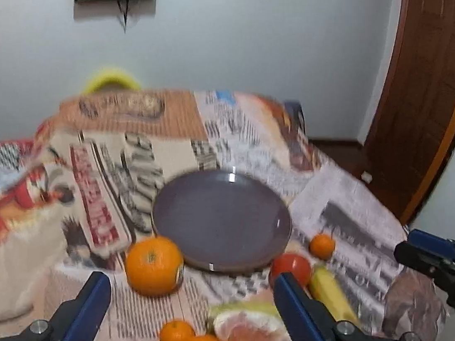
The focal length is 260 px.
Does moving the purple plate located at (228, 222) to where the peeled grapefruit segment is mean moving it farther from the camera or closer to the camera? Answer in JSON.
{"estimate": "closer"}
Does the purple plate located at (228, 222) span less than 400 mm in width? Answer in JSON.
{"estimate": true}
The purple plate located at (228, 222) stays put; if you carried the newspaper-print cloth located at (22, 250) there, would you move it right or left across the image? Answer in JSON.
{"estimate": "right"}
